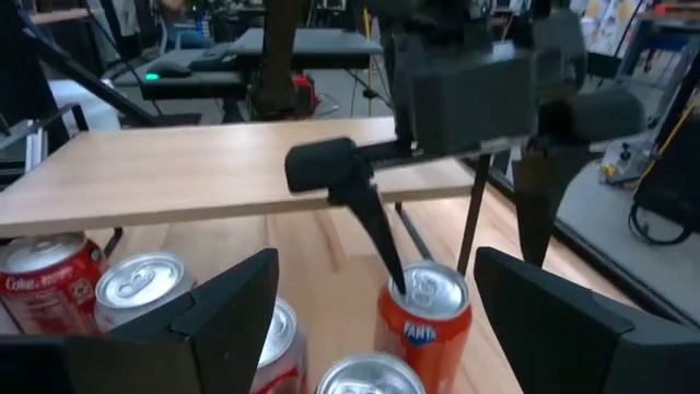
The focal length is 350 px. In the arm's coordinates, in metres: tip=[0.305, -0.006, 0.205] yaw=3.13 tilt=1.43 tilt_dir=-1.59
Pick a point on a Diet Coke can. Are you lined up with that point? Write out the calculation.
Diet Coke can: pixel (375, 372)
Going straight down, the gripper lands: below the image
Gap right in the image ≈ 0.008 m
Gap up in the image ≈ 0.033 m
Image right, in the arm's axes = (cos(yaw), sin(yaw)) = (cos(3.13), sin(3.13)) = (-1.000, 0.012)
Image up, in the arm's axes = (-sin(yaw), cos(yaw)) = (-0.012, -1.000)
Move = gap right × image right + gap up × image up = 0.008 × (-1.000, 0.012) + 0.033 × (-0.012, -1.000) = (-0.008, -0.033) m
New position = tip + move = (0.305, -0.006) + (-0.008, -0.033) = (0.297, -0.039) m
Distance to move = √((-0.008)² + (-0.033)²) = 0.034 m
Lined up (within 0.02 m)? 0.034 ≥ 0.02, so no
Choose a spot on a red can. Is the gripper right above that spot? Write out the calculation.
Red can: pixel (51, 264)
Going straight down, the gripper lands: below the image
Gap right in the image ≈ -0.221 m
Gap up in the image ≈ 0.111 m
Image right, in the arm's axes = (cos(yaw), sin(yaw)) = (cos(3.13), sin(3.13)) = (-1.000, 0.012)
Image up, in the arm's axes = (-sin(yaw), cos(yaw)) = (-0.012, -1.000)
Move = gap right × image right + gap up × image up = -0.221 × (-1.000, 0.012) + 0.111 × (-0.012, -1.000) = (0.220, -0.114) m
New position = tip + move = (0.305, -0.006) + (0.220, -0.114) = (0.525, -0.120) m
Distance to move = √(0.220² + (-0.114)²) = 0.248 m
Lined up (within 0.02 m)? 0.248 ≥ 0.02, so no
